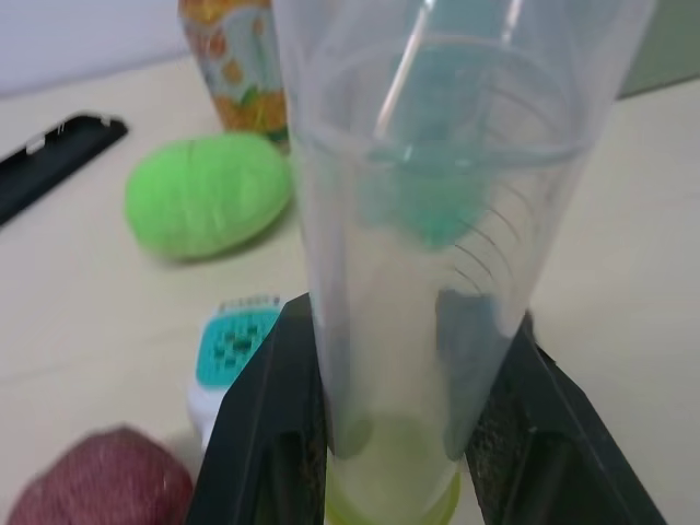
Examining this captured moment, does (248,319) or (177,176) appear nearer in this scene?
(248,319)

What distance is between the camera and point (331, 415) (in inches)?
2.80

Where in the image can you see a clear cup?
[436, 219]

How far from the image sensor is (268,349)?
7.0cm

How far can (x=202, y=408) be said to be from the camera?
16.8 centimetres

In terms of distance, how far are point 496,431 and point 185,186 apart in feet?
0.75

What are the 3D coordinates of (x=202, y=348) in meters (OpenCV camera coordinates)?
(-0.062, 0.036, 0.182)

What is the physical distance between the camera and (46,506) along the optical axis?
0.13 metres

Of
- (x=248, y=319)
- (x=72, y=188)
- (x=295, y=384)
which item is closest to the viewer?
(x=295, y=384)

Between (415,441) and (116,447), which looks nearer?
(415,441)

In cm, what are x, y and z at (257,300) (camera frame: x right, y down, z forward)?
(-4.2, 1.6, 19.7)

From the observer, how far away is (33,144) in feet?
1.39

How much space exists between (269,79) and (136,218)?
12.9cm

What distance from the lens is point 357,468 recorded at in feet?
0.25

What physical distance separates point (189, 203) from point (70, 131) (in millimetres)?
265

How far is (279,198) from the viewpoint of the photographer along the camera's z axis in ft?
0.88

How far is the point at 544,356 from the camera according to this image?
0.235 ft
